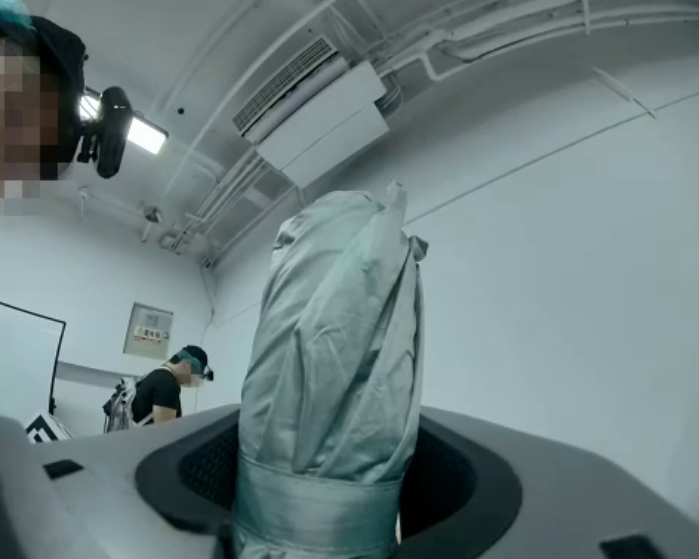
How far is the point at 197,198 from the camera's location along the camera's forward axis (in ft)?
7.10

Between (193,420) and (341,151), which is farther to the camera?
(341,151)

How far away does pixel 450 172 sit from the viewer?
4.359 feet

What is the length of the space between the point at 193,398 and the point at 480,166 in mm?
3398

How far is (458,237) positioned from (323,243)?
4.095 ft

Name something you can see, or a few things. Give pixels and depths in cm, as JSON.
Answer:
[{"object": "umbrella", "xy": [333, 363], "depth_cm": 7.4}]

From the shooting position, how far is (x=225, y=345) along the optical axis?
2111mm

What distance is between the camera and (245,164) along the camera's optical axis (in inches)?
73.46

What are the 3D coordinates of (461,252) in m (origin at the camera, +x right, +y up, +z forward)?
(0.588, 0.148, 1.133)

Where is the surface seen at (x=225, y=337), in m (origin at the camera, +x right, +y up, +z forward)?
(-1.351, -0.636, 2.167)

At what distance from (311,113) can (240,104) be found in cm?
85.2

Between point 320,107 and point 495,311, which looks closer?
point 495,311

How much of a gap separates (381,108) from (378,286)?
6.268 ft

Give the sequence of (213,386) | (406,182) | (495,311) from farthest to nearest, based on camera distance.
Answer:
(213,386), (406,182), (495,311)

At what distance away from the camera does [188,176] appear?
75.25 inches

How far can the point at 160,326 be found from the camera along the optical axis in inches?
77.96

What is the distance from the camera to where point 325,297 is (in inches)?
3.20

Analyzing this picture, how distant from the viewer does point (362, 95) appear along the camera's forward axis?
1.28 m
